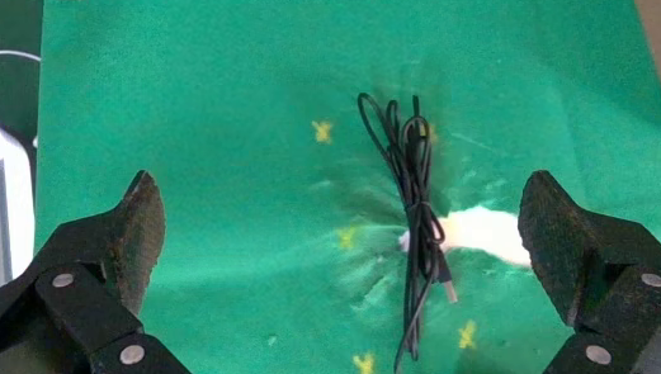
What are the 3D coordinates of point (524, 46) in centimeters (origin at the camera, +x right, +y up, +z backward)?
(13.2, 9.6, -37.8)

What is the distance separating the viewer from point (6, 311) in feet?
0.30

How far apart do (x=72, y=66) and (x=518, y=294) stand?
1.015ft

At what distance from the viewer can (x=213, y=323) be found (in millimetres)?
318

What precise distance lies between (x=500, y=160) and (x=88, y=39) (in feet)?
0.90

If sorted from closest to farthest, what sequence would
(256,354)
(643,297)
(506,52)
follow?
(643,297) < (256,354) < (506,52)

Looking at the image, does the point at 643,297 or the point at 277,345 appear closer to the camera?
the point at 643,297

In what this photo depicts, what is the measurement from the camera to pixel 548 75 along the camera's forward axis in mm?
375

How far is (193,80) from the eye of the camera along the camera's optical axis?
34.6 cm

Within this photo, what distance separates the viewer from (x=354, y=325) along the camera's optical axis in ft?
1.07

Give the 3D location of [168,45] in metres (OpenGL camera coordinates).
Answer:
(-0.105, 0.092, -0.349)

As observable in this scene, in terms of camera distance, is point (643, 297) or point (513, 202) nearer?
point (643, 297)

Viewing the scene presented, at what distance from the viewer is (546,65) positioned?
376 mm

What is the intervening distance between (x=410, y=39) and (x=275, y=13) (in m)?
0.09

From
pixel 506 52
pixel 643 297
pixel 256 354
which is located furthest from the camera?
pixel 506 52

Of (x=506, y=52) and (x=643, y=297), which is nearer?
(x=643, y=297)

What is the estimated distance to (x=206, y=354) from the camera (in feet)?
1.03

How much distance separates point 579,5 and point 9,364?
1.340 ft

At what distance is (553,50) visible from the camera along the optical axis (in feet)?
1.25

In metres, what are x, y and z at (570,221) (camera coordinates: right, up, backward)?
(0.053, -0.007, -0.125)

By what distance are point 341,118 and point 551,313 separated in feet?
0.57

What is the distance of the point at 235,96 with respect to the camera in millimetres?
347

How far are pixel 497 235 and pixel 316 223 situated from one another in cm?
11.2
